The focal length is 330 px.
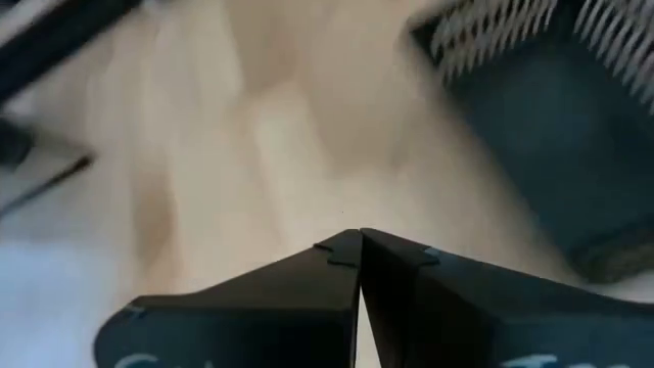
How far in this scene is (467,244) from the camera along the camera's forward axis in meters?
0.20

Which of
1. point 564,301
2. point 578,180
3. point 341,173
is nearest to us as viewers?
point 564,301

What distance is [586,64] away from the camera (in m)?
0.21

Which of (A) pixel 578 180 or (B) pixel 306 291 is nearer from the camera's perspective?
(B) pixel 306 291

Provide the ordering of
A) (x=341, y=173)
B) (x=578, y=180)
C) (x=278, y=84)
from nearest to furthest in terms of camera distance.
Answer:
(x=578, y=180) → (x=341, y=173) → (x=278, y=84)

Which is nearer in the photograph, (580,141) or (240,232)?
(580,141)

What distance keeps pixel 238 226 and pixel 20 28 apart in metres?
0.43

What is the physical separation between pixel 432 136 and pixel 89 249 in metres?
0.35

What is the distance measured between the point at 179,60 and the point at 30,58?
237 millimetres

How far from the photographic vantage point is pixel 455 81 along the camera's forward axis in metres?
0.24

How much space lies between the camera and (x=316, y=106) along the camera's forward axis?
28.9 cm

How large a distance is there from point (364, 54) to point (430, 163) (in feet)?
0.39

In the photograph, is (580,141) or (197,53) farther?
(197,53)

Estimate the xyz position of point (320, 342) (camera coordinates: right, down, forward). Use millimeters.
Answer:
(-1, 17, 37)

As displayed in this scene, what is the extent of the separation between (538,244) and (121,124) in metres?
0.40

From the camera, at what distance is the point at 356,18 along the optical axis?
30.2cm

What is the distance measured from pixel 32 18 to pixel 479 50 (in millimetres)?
543

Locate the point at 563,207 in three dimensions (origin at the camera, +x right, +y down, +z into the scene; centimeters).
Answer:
(13.6, 1.2, 19.0)

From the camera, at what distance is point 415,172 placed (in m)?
0.23

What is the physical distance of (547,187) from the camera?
19.7cm

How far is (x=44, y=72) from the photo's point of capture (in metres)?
0.45

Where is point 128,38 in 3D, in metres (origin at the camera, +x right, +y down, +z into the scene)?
(-0.241, -0.178, 0.391)

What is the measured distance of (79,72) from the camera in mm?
411
